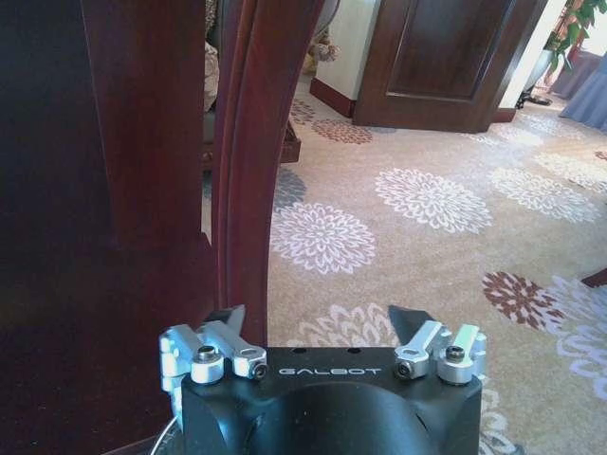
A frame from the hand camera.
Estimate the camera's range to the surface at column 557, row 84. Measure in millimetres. It's about 3366 millimetres away.
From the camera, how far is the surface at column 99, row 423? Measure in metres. Looks like 0.519 metres.
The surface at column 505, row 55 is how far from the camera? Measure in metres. I'd say 1.902 metres.
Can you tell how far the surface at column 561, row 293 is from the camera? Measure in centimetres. Its depth is about 103.1 centimetres.
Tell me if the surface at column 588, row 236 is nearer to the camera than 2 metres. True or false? True.
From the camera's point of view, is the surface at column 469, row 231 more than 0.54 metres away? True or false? True.
